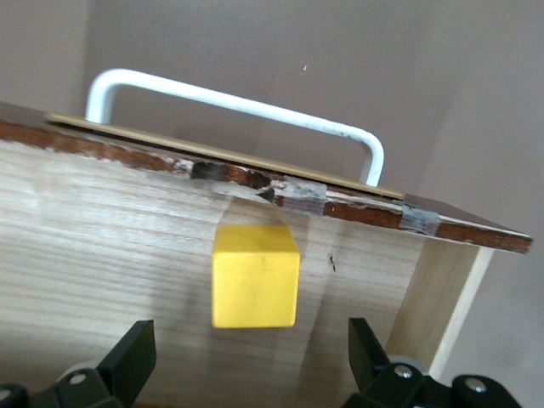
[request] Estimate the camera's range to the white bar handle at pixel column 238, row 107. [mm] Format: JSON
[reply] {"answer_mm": 176}
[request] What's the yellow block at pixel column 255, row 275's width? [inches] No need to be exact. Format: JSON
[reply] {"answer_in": 2}
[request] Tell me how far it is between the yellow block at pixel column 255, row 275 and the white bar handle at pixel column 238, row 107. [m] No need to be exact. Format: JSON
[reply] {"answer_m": 0.09}
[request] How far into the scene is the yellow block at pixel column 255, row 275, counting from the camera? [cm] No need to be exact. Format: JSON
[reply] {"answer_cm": 18}
